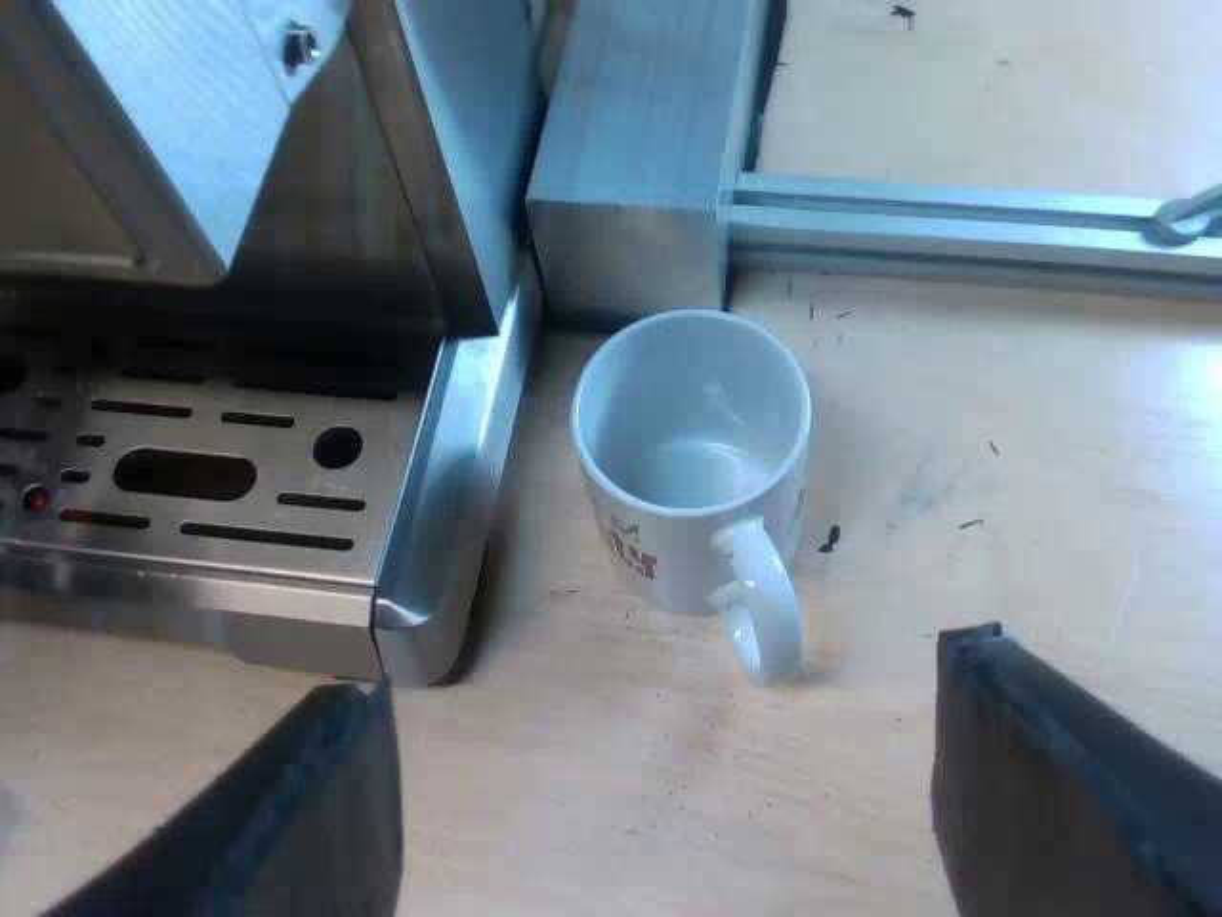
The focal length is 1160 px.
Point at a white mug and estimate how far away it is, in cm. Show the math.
Pixel: (688, 449)
Edge pixels: (685, 612), (693, 310)
Apparent size = sqrt((693 - 685)^2 + (612 - 310)^2) = 302 px
Real size ≈ 11.6 cm
Depth = focal length * real size / apparent size = 1160 * 11.6 / 302 = 44.6 cm
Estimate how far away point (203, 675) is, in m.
0.47
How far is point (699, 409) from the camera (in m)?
0.45
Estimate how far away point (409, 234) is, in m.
0.42
